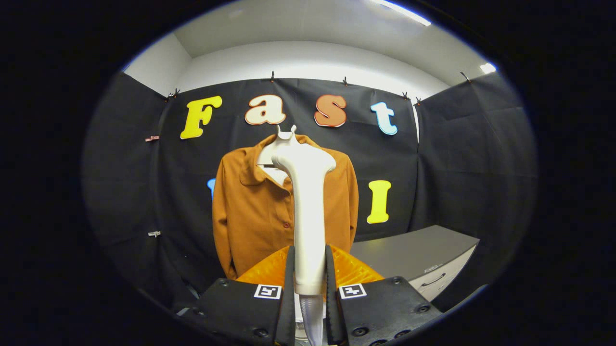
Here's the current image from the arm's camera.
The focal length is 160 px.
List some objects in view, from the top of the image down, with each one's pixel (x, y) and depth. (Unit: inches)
yellow letter: [268, 108], 31.5 in
yellow letter: [199, 111], 27.8 in
brown letter s: [330, 113], 33.7 in
white clothes hanger: [283, 139], 17.4 in
black curtain: [185, 168], 27.2 in
yellow letter: [379, 188], 36.1 in
brown button-up shirt: [253, 214], 15.8 in

